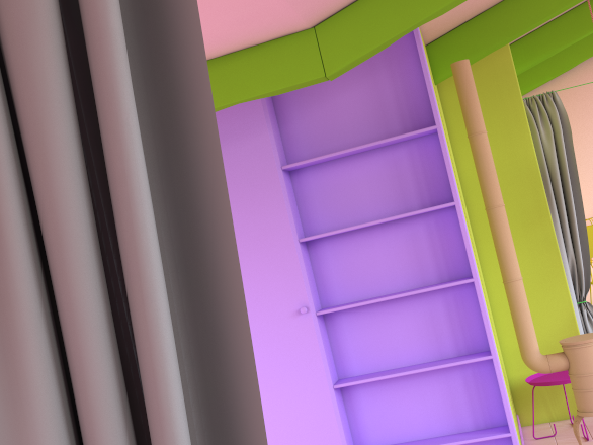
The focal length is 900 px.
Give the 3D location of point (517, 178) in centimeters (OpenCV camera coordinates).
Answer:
(180, -36, 753)

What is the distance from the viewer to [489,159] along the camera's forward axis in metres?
6.16

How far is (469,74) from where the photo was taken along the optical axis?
6191 mm

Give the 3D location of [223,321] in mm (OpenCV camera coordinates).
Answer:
(-89, 119, 1079)

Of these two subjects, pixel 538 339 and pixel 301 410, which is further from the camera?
pixel 538 339

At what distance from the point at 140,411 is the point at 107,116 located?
0.41 metres

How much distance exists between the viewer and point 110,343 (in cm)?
103

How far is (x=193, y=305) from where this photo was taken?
1.13m

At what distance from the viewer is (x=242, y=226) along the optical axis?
5696 millimetres

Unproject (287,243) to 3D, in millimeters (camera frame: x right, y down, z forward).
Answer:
(-56, 131, 5639)

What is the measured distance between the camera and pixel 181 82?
42.9 inches

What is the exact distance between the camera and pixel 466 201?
7.60m

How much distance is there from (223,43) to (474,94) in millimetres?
2172

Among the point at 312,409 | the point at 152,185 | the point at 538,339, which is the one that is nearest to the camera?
the point at 152,185

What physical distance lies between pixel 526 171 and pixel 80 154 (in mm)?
6815

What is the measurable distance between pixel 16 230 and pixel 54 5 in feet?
0.88

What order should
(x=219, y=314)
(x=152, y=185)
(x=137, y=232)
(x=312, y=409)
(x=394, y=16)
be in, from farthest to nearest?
(x=312, y=409) → (x=394, y=16) → (x=152, y=185) → (x=219, y=314) → (x=137, y=232)

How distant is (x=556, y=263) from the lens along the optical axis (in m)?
7.47

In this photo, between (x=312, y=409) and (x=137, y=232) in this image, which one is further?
(x=312, y=409)

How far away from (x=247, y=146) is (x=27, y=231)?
4.66 meters

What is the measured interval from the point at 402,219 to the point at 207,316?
471cm

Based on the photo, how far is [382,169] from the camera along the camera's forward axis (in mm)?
5777

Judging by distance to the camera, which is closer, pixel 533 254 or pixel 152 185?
pixel 152 185
